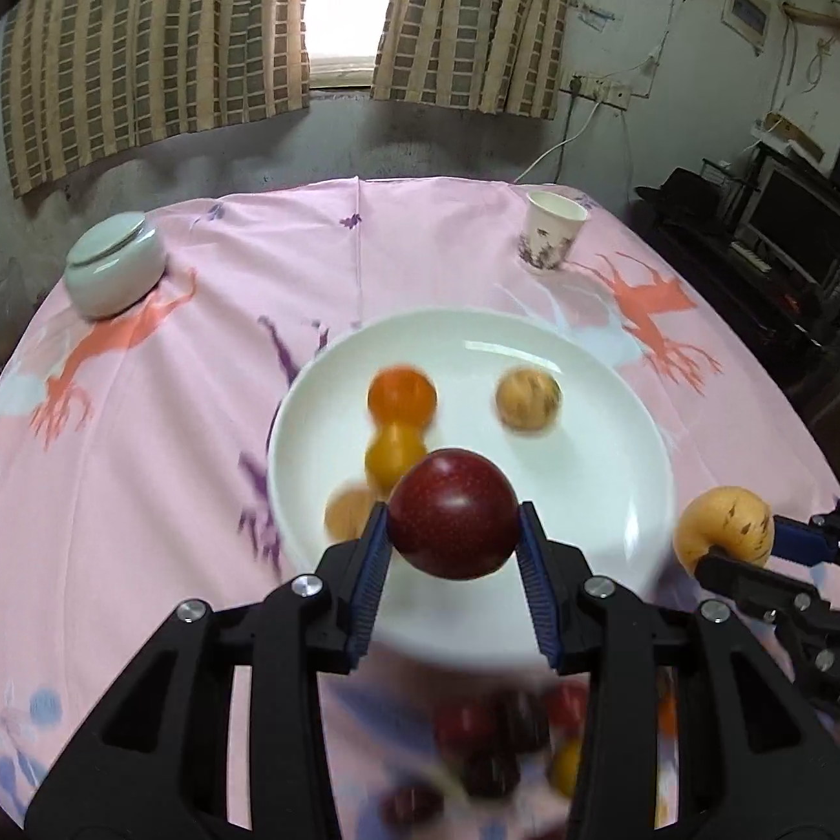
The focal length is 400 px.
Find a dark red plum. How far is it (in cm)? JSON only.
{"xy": [455, 514], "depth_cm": 10.0}
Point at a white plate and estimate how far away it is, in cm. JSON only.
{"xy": [640, 466], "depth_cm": 25.3}
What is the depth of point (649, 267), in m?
0.46
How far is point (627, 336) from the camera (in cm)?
36.2
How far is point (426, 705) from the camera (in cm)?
16.1
